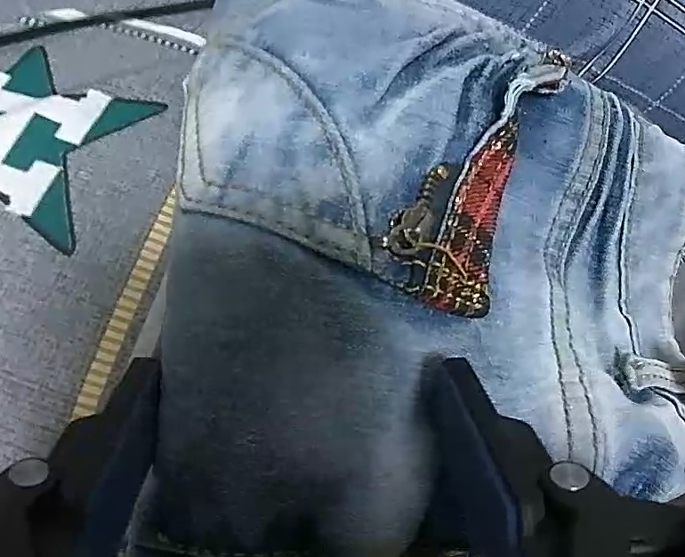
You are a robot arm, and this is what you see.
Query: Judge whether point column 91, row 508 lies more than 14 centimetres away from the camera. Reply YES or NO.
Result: NO
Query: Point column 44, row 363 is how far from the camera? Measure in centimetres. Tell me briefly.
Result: The distance from the camera to point column 44, row 363 is 14.5 centimetres.
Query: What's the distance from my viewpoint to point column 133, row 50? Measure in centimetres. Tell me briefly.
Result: Point column 133, row 50 has a depth from the camera of 20.8 centimetres.
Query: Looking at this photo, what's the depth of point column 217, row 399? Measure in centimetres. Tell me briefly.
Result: Point column 217, row 399 lies at roughly 10.3 centimetres from the camera.
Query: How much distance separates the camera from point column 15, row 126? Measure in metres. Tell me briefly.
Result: Point column 15, row 126 is at a depth of 0.169 metres.
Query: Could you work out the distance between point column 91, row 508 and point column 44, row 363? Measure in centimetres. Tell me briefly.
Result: From point column 91, row 508 to point column 44, row 363 it is 9.1 centimetres.
